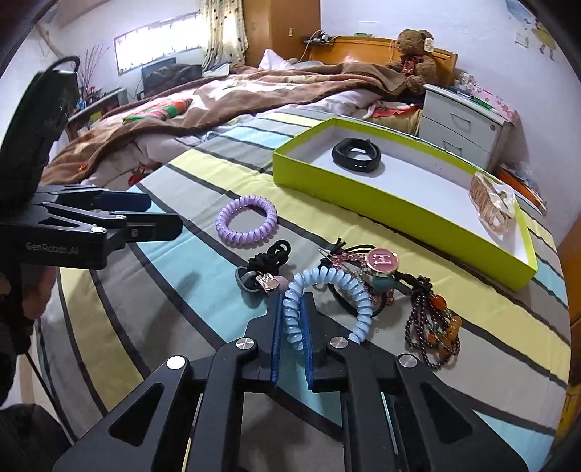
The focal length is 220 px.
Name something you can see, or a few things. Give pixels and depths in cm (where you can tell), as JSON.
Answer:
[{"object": "dark bead bracelet", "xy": [432, 327]}, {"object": "charm", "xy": [265, 269], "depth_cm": 14.1}, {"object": "light blue spiral hair tie", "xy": [338, 281]}]

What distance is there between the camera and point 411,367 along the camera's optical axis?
0.061 metres

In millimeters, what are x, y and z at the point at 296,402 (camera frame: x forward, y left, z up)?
(97, -4, -84)

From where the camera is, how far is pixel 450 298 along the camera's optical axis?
130 millimetres

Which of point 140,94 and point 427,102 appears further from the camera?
point 140,94

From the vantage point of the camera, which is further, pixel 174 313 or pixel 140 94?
pixel 140 94

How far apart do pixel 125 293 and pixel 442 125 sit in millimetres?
1142

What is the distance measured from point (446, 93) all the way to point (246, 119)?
2.749 ft

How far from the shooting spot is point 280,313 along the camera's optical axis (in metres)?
0.102

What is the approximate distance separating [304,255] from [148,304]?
0.122m

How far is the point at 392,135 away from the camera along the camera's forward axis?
0.249 m

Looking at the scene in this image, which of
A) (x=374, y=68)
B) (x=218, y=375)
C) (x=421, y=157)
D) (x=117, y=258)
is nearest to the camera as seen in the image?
(x=218, y=375)

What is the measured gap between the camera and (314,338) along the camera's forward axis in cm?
8.3

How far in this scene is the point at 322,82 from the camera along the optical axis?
33.63 inches

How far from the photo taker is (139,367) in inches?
4.07

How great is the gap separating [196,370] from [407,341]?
4.56 inches

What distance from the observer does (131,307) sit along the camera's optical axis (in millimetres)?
132

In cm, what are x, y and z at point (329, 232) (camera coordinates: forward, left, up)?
(17.6, -3.2, 0.9)
